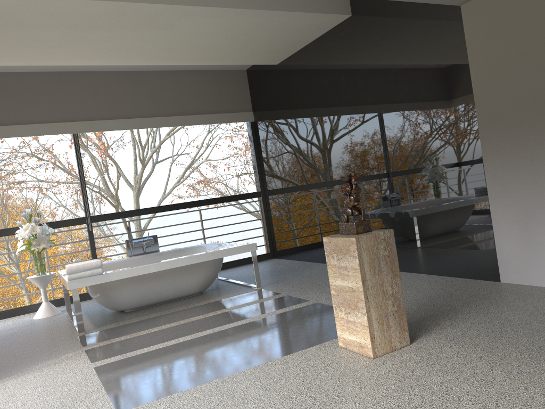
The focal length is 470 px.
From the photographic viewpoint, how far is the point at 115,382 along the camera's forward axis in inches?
115

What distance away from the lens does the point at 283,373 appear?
8.74ft

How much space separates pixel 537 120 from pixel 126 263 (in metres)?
4.50

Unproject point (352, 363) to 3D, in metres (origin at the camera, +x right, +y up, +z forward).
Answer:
(0.45, -0.92, 2.65)

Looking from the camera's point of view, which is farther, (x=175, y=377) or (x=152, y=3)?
(x=152, y=3)

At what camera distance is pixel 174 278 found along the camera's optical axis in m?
5.03

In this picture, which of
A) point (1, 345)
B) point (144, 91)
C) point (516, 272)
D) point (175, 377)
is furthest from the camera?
point (144, 91)

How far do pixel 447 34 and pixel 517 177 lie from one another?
4.47ft

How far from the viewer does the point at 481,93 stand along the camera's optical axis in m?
3.84

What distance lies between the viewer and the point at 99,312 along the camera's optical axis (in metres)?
5.25

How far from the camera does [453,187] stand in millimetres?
4215

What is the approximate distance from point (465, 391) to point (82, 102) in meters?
5.75

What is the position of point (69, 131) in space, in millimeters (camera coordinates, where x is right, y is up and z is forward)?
(-2634, 884, 6139)

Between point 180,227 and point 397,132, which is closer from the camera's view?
point 397,132

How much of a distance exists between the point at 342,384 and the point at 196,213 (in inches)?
256

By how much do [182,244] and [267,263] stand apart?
6.80 ft

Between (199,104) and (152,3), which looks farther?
(199,104)

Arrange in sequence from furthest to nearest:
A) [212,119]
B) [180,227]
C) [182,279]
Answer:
[180,227], [212,119], [182,279]

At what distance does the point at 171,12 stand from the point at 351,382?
3508mm

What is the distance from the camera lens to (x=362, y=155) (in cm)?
524

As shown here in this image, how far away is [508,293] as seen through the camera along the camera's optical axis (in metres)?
3.58

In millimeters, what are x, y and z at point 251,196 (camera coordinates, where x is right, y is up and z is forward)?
(-327, 55, 7352)

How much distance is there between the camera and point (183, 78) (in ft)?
22.7
